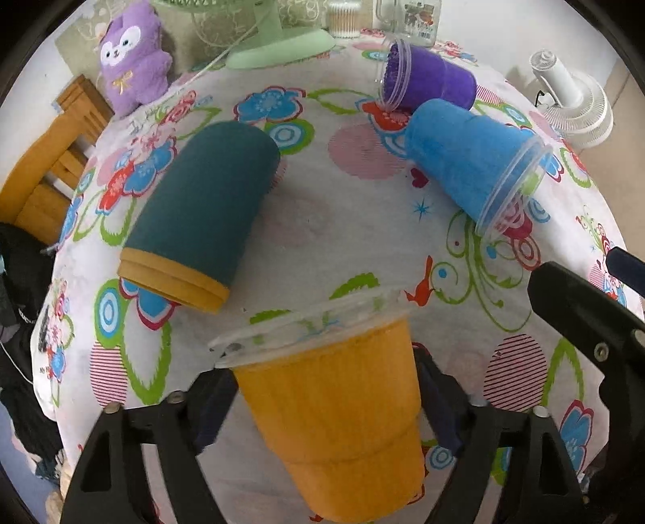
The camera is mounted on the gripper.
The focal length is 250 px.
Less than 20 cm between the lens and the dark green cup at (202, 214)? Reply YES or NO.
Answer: YES
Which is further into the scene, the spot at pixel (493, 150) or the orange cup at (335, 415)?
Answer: The spot at pixel (493, 150)
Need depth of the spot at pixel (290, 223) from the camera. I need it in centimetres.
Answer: 14.9 cm
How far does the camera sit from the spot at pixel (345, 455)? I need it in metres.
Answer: 0.066 m
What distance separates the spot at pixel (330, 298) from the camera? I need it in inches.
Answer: 5.2 in
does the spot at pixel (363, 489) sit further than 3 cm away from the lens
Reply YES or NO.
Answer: YES
